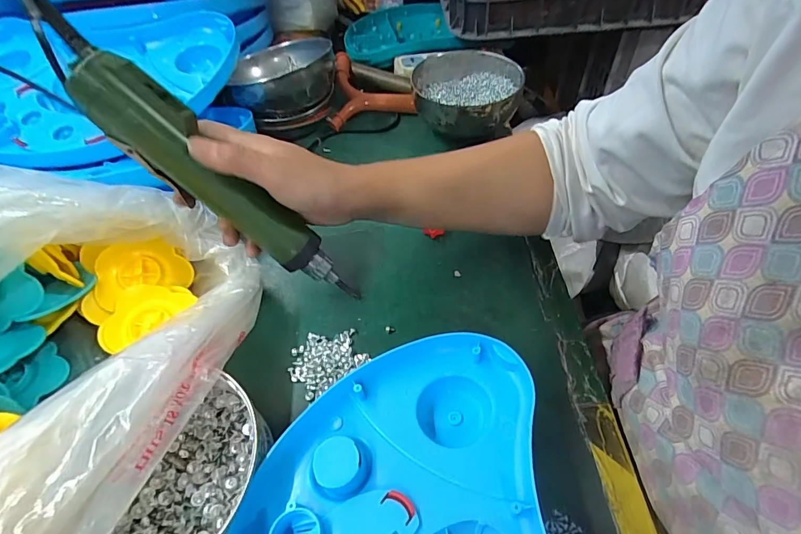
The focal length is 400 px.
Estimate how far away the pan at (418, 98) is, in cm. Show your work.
Opposite edges: (338, 82), (521, 100)
Real size: about 25.0 cm
Apparent size = sqrt((521 - 338)^2 + (100 - 82)^2) = 184 px
Depth = focal length * real size / apparent size = 400 * 25.0 / 184 = 54.3 cm
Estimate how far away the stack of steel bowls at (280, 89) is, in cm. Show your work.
Opposite edges: (225, 87), (334, 87)
Real size: about 14.4 cm
Apparent size = 334 - 225 = 109 px
Depth = focal length * real size / apparent size = 400 * 14.4 / 109 = 52.8 cm
